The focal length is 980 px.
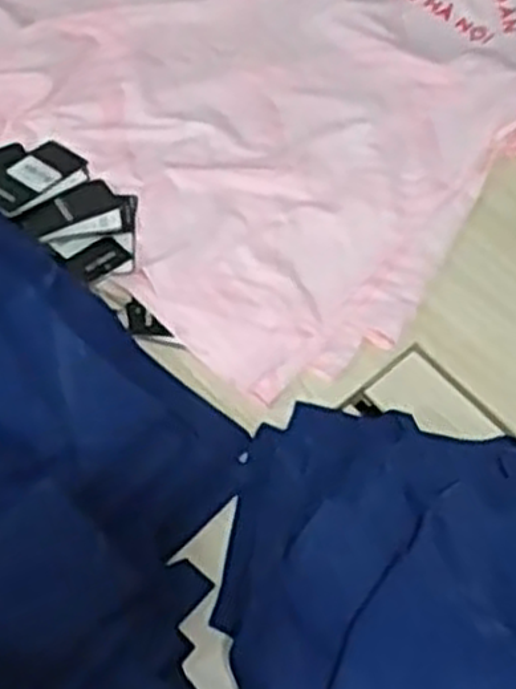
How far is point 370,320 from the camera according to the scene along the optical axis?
2.754 ft

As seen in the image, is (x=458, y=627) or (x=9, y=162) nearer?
(x=458, y=627)

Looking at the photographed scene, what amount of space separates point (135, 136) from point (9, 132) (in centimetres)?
11.6

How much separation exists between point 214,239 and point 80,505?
0.910ft

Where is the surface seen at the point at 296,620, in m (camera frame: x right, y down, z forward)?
(0.024, 0.174, 0.617)

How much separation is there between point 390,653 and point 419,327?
0.33m

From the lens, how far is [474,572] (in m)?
0.62

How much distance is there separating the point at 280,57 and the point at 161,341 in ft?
1.17

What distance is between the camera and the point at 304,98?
98.0 centimetres

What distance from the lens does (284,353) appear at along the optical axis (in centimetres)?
82.2

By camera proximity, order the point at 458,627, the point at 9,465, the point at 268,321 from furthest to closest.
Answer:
the point at 268,321, the point at 9,465, the point at 458,627

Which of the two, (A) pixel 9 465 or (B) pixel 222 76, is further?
(B) pixel 222 76

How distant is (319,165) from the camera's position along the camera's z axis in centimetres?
93.0

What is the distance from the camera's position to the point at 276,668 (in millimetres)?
615

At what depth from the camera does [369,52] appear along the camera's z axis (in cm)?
99.7

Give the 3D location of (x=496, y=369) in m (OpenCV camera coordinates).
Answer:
(0.206, 0.022, 0.839)

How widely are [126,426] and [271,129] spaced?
35.9 cm

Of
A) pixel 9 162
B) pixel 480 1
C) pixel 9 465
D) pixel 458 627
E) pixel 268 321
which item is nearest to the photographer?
pixel 458 627

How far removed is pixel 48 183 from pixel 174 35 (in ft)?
0.72

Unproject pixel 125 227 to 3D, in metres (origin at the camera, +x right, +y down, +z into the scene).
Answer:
(-0.117, -0.103, 0.874)

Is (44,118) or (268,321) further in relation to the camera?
(44,118)

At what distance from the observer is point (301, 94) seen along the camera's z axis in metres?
0.98

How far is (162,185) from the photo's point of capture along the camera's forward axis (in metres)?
0.91
